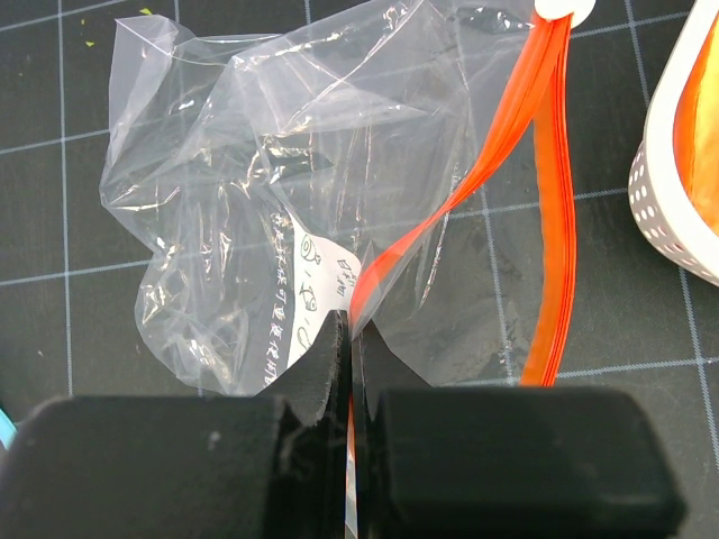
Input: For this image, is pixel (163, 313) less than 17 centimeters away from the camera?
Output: No.
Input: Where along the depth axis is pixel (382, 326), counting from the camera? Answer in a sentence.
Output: From where the picture was taken, pixel (382, 326) is about 28.8 centimeters away.
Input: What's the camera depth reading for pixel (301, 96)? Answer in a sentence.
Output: Looking through the camera, pixel (301, 96) is about 30.7 centimeters away.
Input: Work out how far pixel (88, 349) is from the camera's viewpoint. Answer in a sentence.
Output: From the look of it, pixel (88, 349) is 32.1 centimeters from the camera.
